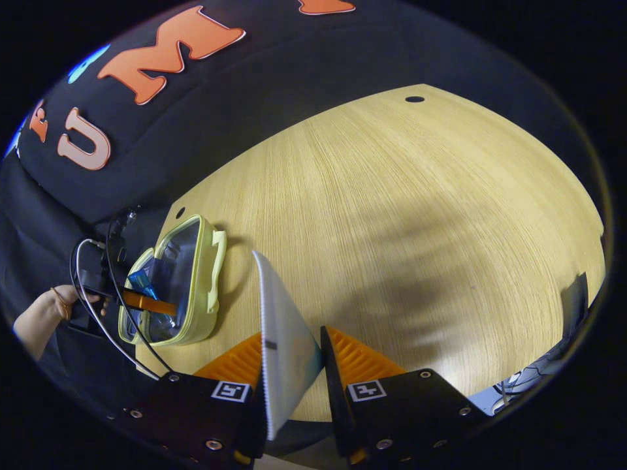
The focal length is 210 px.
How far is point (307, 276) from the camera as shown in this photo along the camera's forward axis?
287 millimetres

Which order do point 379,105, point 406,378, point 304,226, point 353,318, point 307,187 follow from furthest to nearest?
point 379,105 > point 307,187 > point 304,226 > point 353,318 > point 406,378

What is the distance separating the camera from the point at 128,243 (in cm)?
72.5

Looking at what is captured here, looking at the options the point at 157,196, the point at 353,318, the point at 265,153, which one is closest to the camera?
the point at 353,318

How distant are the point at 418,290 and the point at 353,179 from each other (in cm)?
23.5

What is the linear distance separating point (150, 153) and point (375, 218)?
0.712m

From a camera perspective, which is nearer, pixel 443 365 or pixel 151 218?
pixel 443 365

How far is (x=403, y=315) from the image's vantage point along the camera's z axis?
202 mm

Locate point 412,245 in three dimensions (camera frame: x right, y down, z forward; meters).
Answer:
(0.124, 0.014, 0.243)

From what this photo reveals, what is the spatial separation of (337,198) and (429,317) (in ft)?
0.800

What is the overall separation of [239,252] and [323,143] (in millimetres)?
338

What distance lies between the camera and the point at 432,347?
0.543 ft

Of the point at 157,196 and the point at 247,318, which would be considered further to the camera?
the point at 157,196

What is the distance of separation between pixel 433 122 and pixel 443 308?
16.32 inches

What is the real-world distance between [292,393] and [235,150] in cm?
71.7

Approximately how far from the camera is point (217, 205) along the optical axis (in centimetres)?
52.7

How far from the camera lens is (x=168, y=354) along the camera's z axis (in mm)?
315

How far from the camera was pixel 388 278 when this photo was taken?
23.6 centimetres

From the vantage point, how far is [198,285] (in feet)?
0.911

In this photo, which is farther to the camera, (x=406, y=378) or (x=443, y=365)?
(x=443, y=365)

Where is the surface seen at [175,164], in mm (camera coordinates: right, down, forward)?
(-471, -284, 580)

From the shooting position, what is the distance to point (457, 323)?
167 mm

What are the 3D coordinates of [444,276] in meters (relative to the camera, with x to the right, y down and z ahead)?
(0.151, 0.052, 0.204)
